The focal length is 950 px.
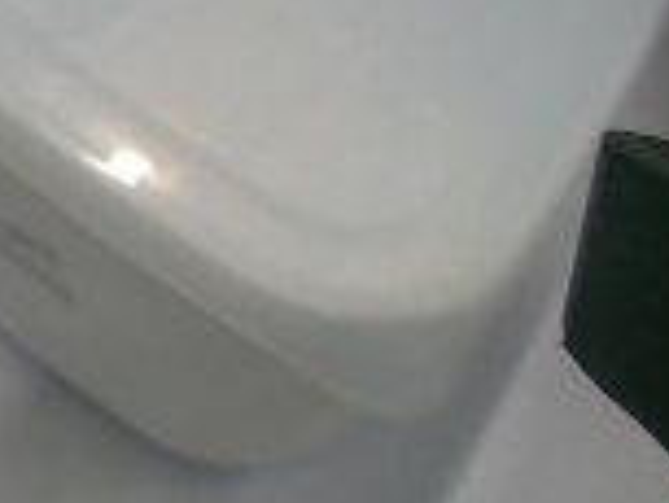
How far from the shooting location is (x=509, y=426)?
0.19m

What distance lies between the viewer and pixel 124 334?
14.1cm

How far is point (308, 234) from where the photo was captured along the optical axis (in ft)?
0.39

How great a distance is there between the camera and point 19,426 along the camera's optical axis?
0.510 ft

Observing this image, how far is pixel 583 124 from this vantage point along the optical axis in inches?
5.82

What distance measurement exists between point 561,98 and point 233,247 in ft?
0.20

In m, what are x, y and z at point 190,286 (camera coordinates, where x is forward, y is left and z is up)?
(0.114, 0.018, -0.004)

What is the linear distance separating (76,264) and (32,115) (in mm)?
27

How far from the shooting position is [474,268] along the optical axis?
12.4cm

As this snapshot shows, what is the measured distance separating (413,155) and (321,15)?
28 mm

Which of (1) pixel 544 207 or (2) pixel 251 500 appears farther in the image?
(2) pixel 251 500

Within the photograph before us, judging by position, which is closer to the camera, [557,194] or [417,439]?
[557,194]

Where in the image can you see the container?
[216,89]

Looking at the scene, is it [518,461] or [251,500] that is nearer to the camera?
[251,500]

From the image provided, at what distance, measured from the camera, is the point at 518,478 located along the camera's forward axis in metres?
0.19

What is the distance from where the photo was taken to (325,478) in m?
0.17

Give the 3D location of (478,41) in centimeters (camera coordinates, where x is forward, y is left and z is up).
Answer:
(15.2, -2.1, 3.2)

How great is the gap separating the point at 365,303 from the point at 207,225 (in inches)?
0.81
